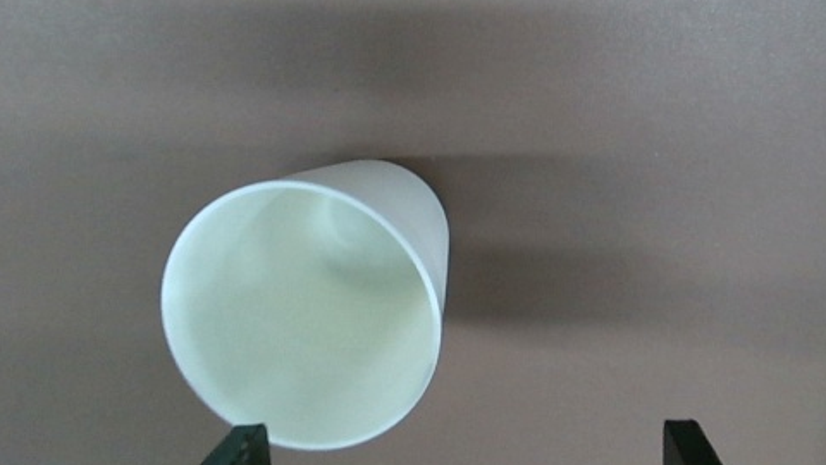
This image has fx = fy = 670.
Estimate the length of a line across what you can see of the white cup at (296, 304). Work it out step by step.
True size ~ 7.5 cm
Edge pixels: (162, 304), (443, 304)
Size in the image = 443 - 162 = 281 px
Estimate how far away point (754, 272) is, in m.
0.25
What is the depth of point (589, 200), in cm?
24.4
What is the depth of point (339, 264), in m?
0.26
